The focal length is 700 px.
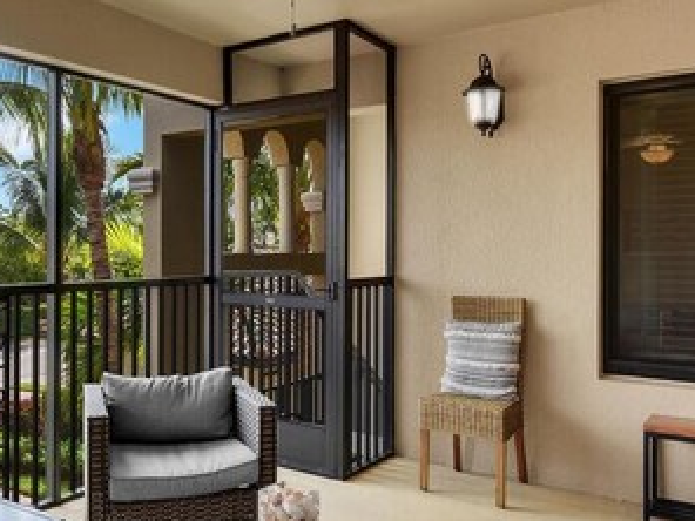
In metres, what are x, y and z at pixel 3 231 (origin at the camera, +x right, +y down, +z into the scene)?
(-3.24, -0.28, 6.14)

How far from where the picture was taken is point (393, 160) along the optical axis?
4.58 metres

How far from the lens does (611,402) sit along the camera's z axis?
4047mm

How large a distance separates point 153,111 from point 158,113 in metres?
0.07

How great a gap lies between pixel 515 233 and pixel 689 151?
37.2 inches

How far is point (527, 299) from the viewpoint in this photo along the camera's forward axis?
166 inches

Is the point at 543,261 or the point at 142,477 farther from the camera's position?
the point at 543,261

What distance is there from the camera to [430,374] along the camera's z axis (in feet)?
14.7

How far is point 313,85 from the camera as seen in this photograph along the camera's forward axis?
16.7 feet

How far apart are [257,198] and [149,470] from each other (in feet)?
15.5

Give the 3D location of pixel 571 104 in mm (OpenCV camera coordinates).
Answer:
(1190, -860, 4125)

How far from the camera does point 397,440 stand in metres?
4.58

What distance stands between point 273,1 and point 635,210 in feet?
7.45

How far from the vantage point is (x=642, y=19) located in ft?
13.0

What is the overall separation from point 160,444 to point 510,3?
290 centimetres

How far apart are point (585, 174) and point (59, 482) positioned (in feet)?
10.6

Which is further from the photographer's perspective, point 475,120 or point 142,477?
point 475,120

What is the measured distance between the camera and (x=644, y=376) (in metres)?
4.05

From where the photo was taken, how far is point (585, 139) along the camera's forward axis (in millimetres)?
4090

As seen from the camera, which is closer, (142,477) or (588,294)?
(142,477)

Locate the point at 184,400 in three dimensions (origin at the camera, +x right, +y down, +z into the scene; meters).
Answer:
(-0.72, 0.61, 2.97)
